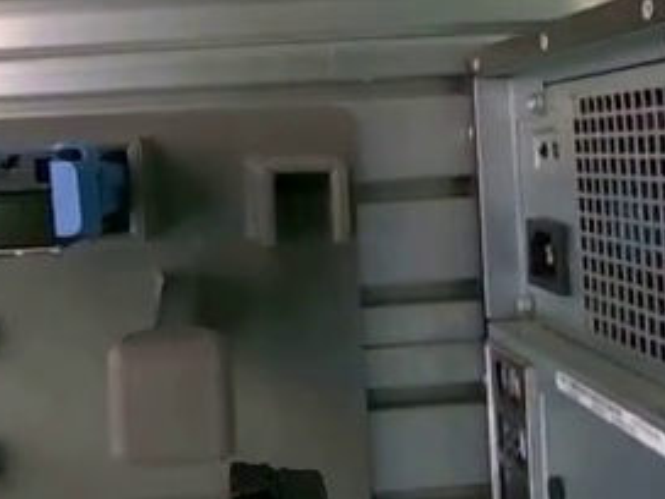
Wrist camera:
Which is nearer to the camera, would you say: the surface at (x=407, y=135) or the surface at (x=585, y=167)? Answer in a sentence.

Between the surface at (x=407, y=135) and the surface at (x=585, y=167), the one that comes first in depth is the surface at (x=585, y=167).

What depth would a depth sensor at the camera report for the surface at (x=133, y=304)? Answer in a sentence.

Measured from the camera, the surface at (x=133, y=304) is 36.0 cm away.

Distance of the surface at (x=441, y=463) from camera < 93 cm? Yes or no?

Yes

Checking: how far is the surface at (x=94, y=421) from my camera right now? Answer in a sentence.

In this image, the depth of the surface at (x=94, y=421) is roughly 36.2 cm.

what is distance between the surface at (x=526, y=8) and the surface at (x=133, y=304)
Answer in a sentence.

The actual distance between the surface at (x=526, y=8) and the surface at (x=133, y=304) is close to 19.0 cm.

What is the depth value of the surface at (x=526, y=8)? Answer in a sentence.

The image puts the surface at (x=526, y=8) at a depth of 37.9 cm.

